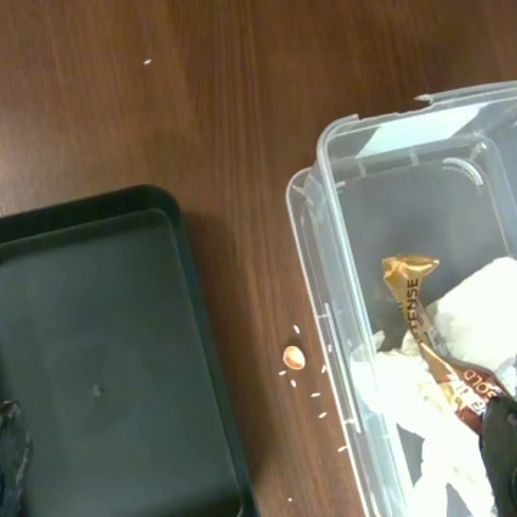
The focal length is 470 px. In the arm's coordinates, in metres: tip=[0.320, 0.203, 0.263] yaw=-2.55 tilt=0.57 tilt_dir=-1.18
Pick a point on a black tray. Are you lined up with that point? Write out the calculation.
Black tray: at (72, 358)
Spot straight below the gripper: (214, 339)
Error right in the picture ≈ -0.106 m
Error up in the picture ≈ -0.014 m
Picture right, in the arm's axes = (cos(yaw), sin(yaw)) = (cos(-2.55), sin(-2.55)) = (-0.830, -0.558)
Picture up, in the arm's axes = (-sin(yaw), cos(yaw)) = (0.558, -0.830)
Move = error right × picture right + error up × picture up = -0.106 × (-0.830, -0.558) + (-0.014) × (0.558, -0.830) = (0.080, 0.071) m
New position = tip + move = (0.320, 0.203) + (0.080, 0.071) = (0.400, 0.274) m
Distance to move = √(0.080² + 0.071²) = 0.107 m
Lined up (within 0.02 m)? 0.107 ≥ 0.02, so no
